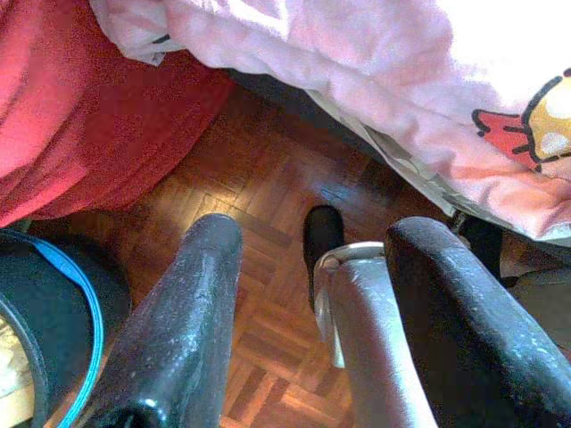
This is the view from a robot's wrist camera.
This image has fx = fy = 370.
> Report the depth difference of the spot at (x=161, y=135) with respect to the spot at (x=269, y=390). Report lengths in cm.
-19.5 centimeters
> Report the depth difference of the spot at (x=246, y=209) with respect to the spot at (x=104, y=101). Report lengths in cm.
28.7 centimeters
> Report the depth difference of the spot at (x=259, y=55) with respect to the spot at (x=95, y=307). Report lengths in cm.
-21.6 centimeters
